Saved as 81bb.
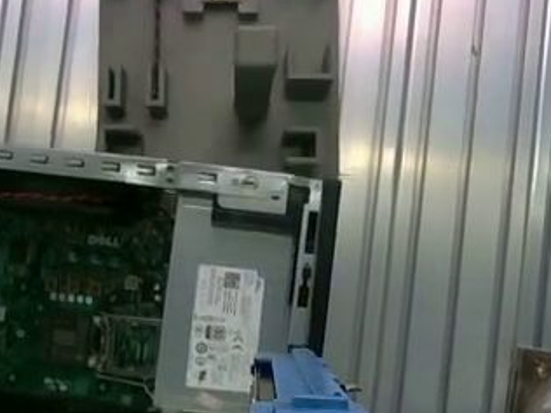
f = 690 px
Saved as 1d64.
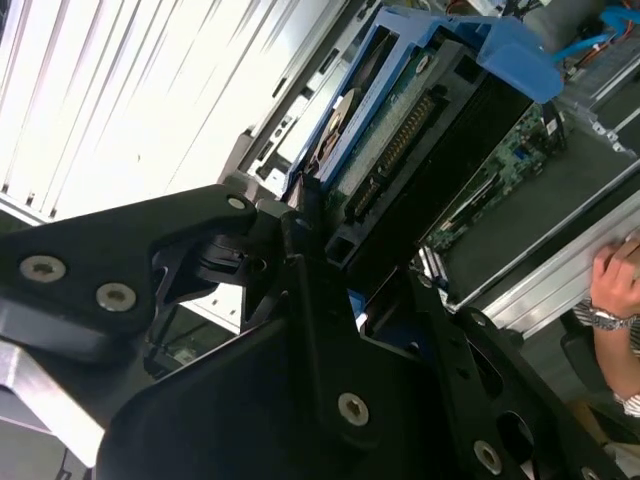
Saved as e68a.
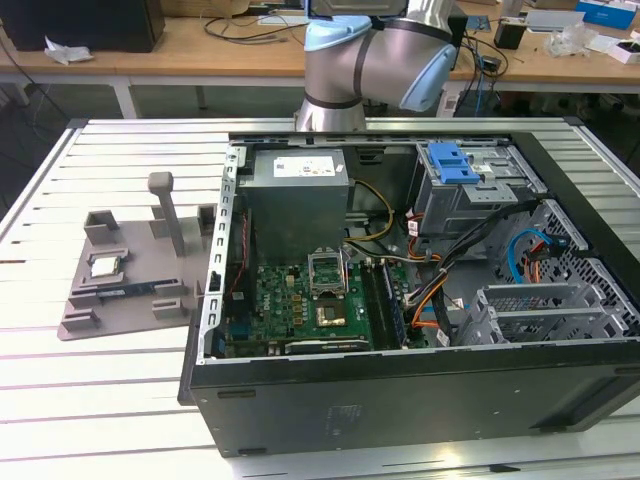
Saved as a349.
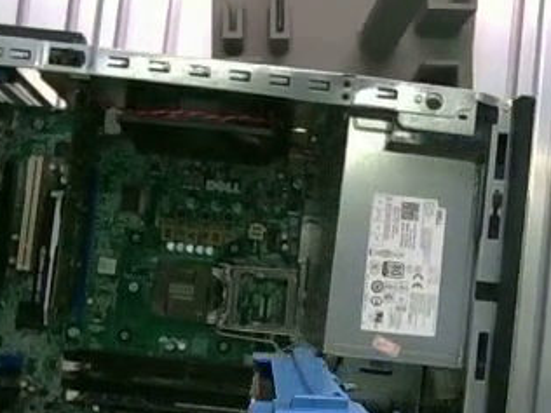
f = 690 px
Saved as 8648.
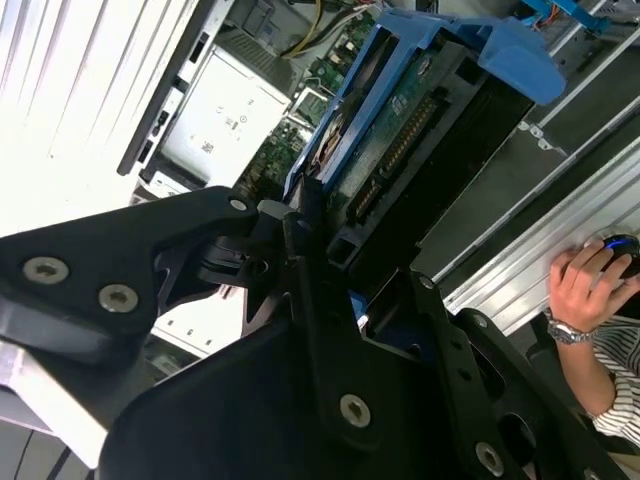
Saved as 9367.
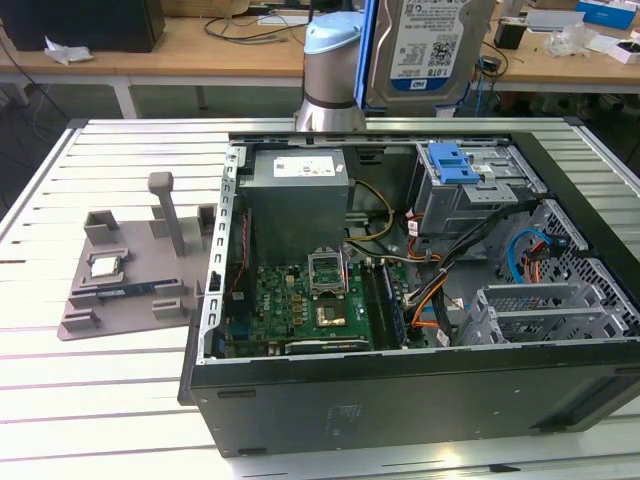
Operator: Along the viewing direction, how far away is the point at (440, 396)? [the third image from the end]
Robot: approximately 0.445 m
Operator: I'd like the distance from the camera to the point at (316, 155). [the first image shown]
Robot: approximately 0.590 m
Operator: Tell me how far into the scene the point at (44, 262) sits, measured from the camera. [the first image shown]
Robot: approximately 0.571 m
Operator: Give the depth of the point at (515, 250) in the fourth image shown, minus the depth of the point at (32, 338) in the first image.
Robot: -0.179 m
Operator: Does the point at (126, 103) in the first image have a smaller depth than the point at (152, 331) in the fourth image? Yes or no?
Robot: no
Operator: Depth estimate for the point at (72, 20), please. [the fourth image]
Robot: approximately 0.564 m
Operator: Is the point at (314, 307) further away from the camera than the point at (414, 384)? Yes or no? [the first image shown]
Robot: no
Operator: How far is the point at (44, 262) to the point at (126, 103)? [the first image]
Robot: approximately 0.152 m
